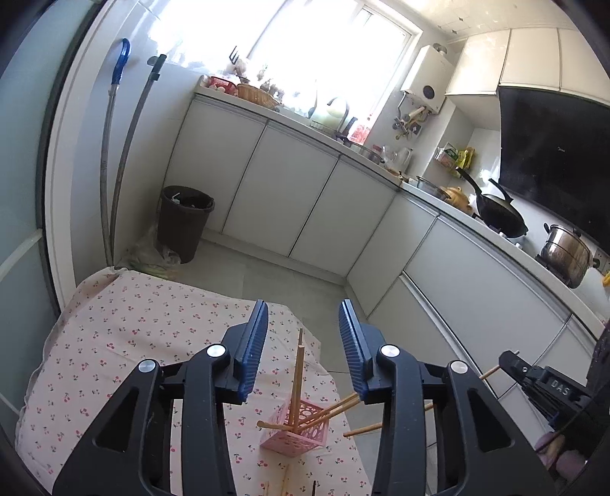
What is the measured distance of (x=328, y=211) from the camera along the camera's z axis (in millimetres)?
1246

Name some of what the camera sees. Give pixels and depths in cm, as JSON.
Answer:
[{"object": "pink perforated basket", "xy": [296, 431], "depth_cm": 27.7}]

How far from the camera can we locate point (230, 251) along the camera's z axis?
127.1 cm

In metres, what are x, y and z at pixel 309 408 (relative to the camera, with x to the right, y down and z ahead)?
(0.008, 0.256, 0.318)

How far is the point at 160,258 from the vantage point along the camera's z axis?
2.798 feet

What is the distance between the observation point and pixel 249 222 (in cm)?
121.0

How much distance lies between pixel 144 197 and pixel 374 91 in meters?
1.709

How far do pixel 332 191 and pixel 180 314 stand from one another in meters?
0.959

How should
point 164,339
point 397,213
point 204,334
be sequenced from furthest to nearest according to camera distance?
point 397,213
point 204,334
point 164,339

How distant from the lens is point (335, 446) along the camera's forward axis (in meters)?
0.334

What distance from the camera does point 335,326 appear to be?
1.129 m

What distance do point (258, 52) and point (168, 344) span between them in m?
1.853

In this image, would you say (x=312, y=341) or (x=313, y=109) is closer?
(x=312, y=341)

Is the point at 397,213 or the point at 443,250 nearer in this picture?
the point at 443,250

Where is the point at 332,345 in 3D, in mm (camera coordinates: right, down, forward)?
(124, 434, 1002)

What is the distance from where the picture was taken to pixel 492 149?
113.2 cm

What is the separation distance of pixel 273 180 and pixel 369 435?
1.184m

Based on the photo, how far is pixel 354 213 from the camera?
127.1 centimetres
